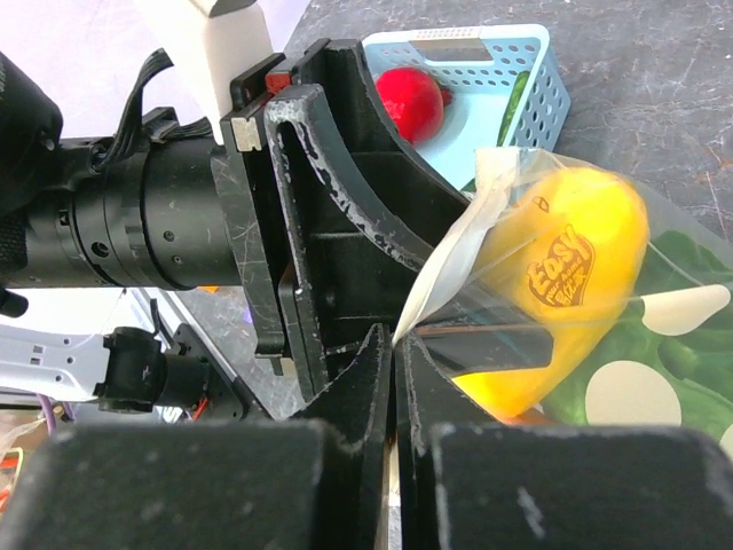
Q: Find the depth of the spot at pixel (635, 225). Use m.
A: 0.172 m
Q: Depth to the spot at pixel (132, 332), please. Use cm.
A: 55.0 cm
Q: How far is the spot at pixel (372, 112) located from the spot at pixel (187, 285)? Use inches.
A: 3.7 in
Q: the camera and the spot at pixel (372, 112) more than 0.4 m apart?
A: no
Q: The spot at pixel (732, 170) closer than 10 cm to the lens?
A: no
